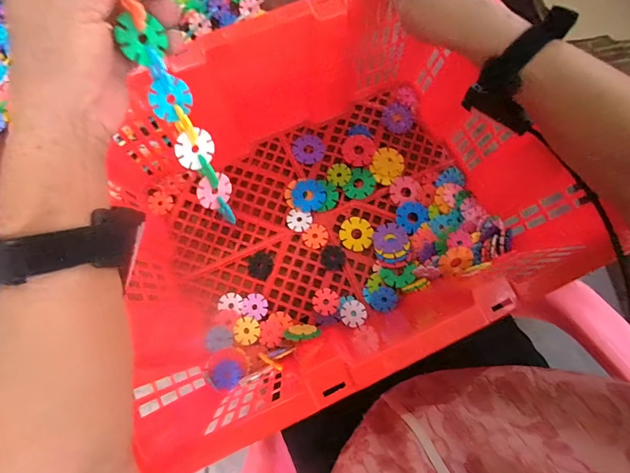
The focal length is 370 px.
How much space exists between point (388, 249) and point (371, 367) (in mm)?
195

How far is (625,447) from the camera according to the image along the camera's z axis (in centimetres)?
21.3

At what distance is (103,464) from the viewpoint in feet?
0.67

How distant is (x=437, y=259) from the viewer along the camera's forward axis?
435 mm

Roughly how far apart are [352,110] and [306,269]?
9.34 inches

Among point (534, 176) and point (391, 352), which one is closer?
point (391, 352)

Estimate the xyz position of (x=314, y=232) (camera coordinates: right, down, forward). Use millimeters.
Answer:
(0, -5, 465)

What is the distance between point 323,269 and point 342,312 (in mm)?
58

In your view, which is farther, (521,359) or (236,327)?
(521,359)

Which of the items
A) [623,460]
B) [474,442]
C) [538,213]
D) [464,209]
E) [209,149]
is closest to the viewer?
[623,460]

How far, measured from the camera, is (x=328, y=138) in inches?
19.75

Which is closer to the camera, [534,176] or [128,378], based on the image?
[128,378]

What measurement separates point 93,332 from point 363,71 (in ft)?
1.39

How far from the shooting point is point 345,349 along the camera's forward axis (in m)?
0.43

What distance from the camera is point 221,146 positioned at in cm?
49.4

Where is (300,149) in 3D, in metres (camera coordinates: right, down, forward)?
(-0.020, -0.119, 0.497)

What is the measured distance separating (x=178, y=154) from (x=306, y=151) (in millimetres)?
233

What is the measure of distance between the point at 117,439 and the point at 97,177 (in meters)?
0.16

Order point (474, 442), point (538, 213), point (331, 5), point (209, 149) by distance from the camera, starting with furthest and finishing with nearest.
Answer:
point (538, 213) → point (331, 5) → point (209, 149) → point (474, 442)

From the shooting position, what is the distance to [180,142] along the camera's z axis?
0.29 m

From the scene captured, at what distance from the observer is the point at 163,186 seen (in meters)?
0.48

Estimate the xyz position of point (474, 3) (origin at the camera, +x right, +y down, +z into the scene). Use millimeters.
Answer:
(134, -195, 307)

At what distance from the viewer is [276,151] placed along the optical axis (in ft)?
1.63
